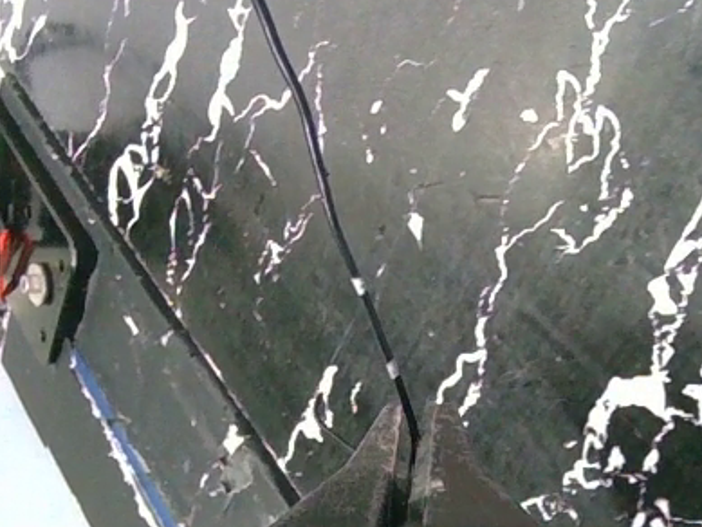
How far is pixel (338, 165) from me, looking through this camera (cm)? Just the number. 22.6
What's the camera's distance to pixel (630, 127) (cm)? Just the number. 15.8
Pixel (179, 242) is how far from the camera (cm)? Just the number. 29.3
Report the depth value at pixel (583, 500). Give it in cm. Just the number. 16.7
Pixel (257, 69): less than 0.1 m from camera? No
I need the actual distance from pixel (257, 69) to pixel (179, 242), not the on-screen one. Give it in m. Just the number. 0.073
